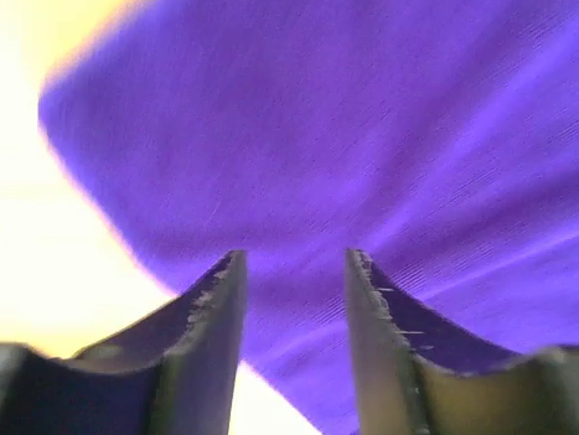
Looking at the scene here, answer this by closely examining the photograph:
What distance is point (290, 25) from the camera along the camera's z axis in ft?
0.581

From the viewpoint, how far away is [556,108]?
7.10 inches

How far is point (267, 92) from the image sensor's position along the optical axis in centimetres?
18.8

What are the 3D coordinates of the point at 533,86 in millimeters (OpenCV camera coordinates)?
(91, -49, 177)

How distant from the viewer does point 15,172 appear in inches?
8.41

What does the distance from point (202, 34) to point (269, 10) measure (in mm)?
27

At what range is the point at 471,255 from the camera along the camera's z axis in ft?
0.685

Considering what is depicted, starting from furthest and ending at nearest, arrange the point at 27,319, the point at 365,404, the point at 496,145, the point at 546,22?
the point at 27,319
the point at 496,145
the point at 546,22
the point at 365,404

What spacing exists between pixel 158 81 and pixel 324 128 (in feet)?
0.223

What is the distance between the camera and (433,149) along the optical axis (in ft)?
0.625

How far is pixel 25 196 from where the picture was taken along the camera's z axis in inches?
8.59

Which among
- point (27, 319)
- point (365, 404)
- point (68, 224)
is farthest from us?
point (27, 319)

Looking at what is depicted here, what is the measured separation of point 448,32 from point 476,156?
5.0cm

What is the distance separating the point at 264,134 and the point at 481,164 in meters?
0.088

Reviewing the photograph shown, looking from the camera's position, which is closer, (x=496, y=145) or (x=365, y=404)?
(x=365, y=404)

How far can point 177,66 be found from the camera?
188 mm

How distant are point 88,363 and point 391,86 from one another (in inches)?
6.40

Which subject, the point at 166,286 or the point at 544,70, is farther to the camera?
the point at 166,286

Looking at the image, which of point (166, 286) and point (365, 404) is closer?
point (365, 404)

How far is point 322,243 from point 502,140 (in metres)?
0.085

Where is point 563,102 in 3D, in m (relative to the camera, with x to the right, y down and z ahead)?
(0.103, -0.044, 0.179)

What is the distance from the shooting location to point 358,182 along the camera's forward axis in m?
0.200

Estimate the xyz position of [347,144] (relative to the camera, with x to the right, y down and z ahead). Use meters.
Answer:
(0.023, -0.030, 0.194)
